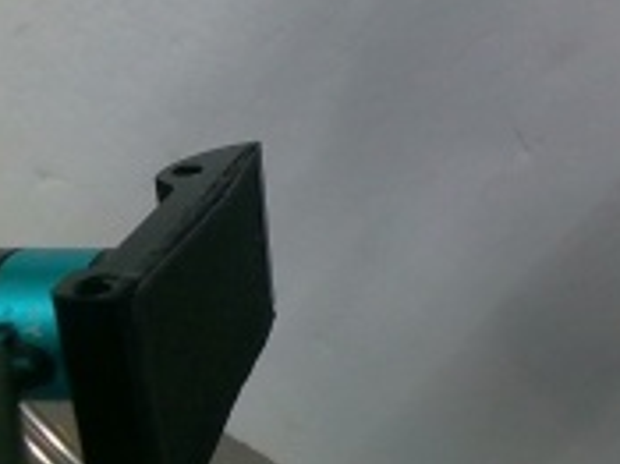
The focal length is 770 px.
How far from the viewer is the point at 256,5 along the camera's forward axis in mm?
157

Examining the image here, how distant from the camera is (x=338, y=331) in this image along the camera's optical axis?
16.9 centimetres

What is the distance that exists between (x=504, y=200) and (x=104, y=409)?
0.308 ft

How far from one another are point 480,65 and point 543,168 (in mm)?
23

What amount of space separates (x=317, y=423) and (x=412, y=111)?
0.073 m

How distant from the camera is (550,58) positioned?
13.7 cm

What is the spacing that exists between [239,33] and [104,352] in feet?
0.327

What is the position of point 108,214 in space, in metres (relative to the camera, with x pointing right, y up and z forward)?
(-0.044, 0.004, 0.182)

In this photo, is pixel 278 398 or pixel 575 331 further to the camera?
pixel 278 398

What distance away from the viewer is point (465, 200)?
151mm

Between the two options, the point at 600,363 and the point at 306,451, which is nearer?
the point at 600,363

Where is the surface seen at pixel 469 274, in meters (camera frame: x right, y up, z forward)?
(0.032, -0.009, 0.155)

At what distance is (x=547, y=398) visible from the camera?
15.6 centimetres

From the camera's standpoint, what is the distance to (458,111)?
0.147 meters

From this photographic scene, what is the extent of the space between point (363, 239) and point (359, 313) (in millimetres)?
17

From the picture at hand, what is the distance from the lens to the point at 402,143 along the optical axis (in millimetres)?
153

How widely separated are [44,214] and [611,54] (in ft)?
0.425

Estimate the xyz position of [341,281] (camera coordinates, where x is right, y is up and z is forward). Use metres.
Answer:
(0.007, -0.010, 0.166)

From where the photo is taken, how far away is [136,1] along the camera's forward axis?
166 mm

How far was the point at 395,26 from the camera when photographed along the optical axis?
0.147 meters
